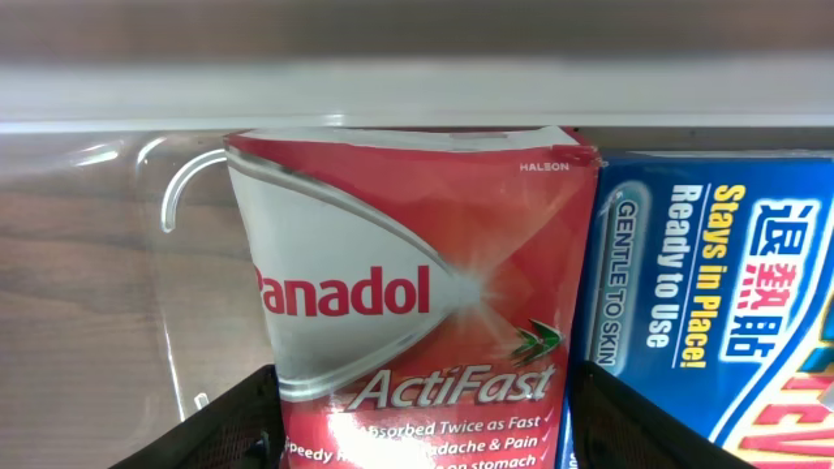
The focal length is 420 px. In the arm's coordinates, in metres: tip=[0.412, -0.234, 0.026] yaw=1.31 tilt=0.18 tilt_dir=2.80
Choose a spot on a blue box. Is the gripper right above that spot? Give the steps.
Blue box: pixel (705, 325)
Where the gripper would land: (416, 385)
Gap right in the image ≈ 0.063 m
Gap up in the image ≈ 0.016 m
Image right, in the arm's axes = (cos(yaw), sin(yaw)) = (cos(1.31), sin(1.31)) = (0.258, 0.966)
Image up, in the arm's axes = (-sin(yaw), cos(yaw)) = (-0.966, 0.258)
Move = gap right × image right + gap up × image up = 0.063 × (0.258, 0.966) + 0.016 × (-0.966, 0.258) = (0.001, 0.065) m
Target = tip + move = (0.412, -0.234) + (0.001, 0.065) = (0.413, -0.169) m
Length of the move = √(0.001² + 0.065²) = 0.065 m
Lined up (within 0.02 m)? 0.065 ≥ 0.02, so no
